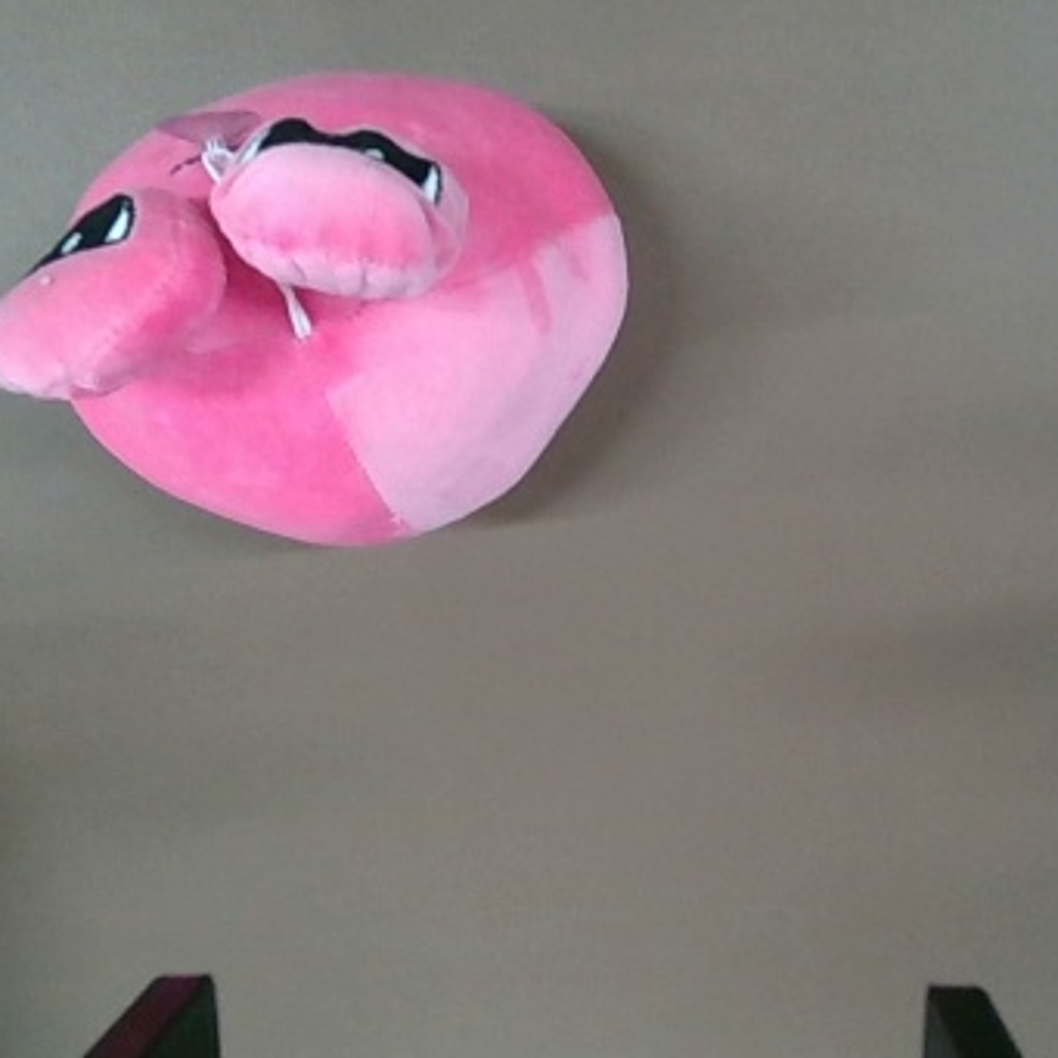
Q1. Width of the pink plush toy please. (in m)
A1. 0.148

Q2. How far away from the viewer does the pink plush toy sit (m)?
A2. 0.323

